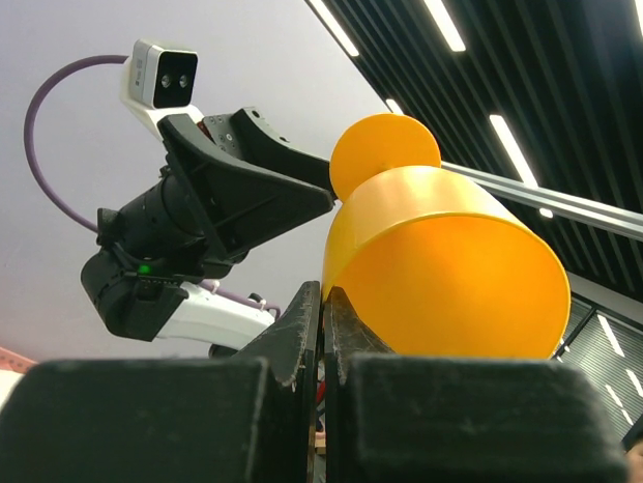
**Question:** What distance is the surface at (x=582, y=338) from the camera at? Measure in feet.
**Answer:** 13.0 feet

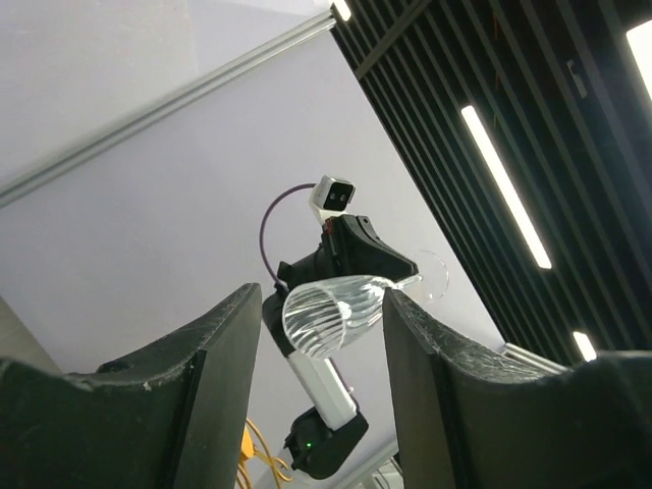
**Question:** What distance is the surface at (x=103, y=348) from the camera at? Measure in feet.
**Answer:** 2.9 feet

